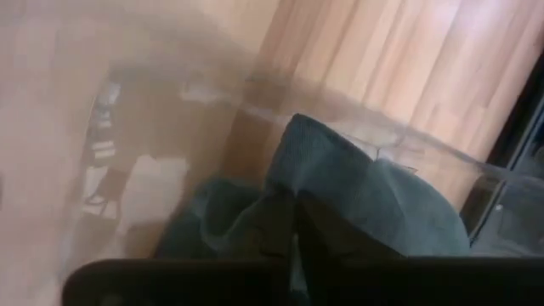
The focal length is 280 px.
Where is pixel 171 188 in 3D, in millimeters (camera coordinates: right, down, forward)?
(-62, 21, 173)

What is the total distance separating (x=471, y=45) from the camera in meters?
0.238

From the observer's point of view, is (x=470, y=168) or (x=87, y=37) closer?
(x=87, y=37)

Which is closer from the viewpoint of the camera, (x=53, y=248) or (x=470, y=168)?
(x=53, y=248)

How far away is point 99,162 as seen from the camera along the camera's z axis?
154mm

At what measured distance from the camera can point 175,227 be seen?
7.02 inches

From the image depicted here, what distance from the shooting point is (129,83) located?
14.9cm

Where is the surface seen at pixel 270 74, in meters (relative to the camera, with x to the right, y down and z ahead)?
(0.000, -0.051, 0.177)

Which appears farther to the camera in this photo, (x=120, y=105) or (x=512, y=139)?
(x=512, y=139)

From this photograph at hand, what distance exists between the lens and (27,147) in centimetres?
13.9

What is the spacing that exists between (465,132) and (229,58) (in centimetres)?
23.9

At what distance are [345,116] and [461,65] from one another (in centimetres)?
12.6

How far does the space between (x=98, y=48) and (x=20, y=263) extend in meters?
0.126

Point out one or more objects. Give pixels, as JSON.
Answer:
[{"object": "hat", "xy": [340, 184]}]

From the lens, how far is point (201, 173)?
178mm

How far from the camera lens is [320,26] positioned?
0.181m

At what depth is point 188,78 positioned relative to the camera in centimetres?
15.9

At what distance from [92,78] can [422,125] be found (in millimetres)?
247
